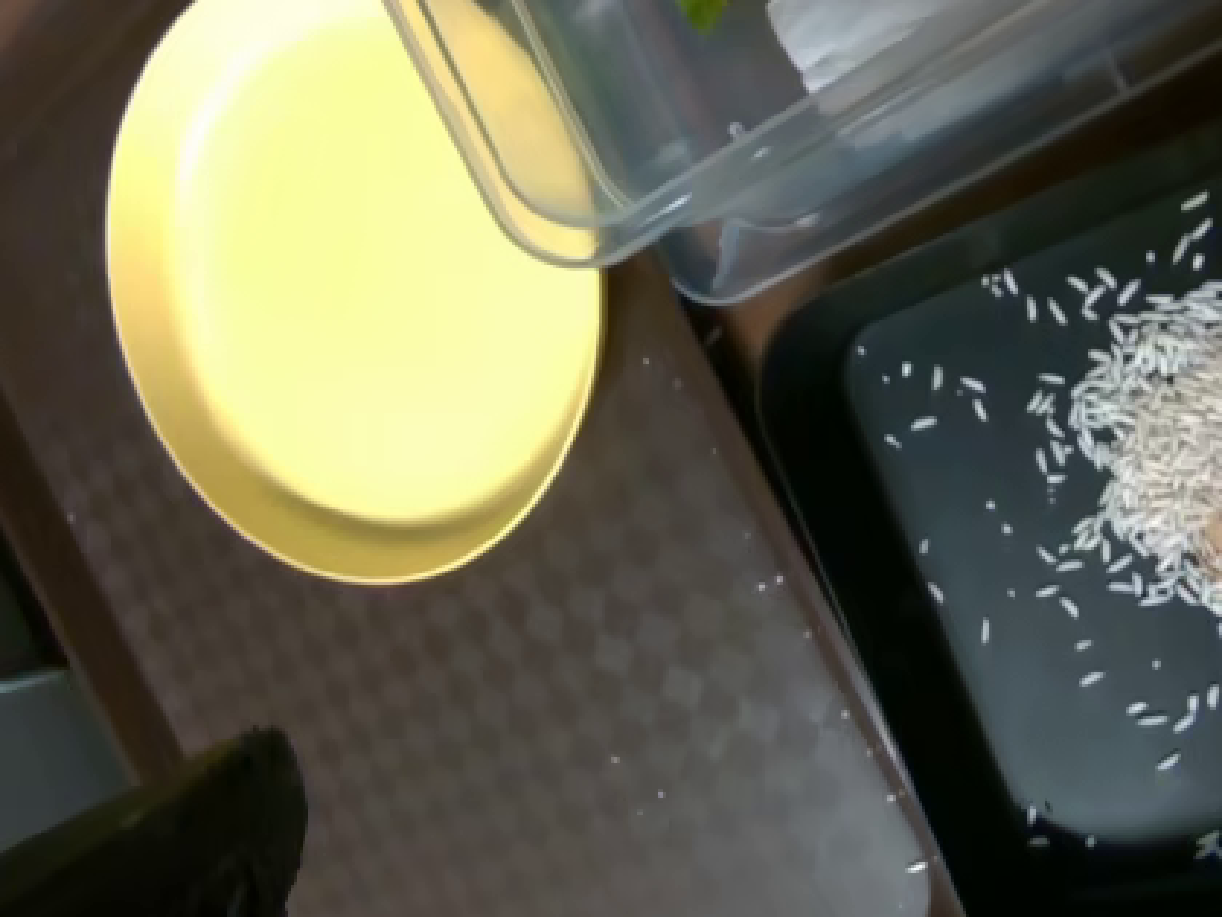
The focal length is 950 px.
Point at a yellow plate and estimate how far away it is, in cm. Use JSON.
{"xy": [365, 350], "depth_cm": 30.4}
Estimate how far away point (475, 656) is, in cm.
31.3
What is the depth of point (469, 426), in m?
0.295
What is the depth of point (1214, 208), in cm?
21.3
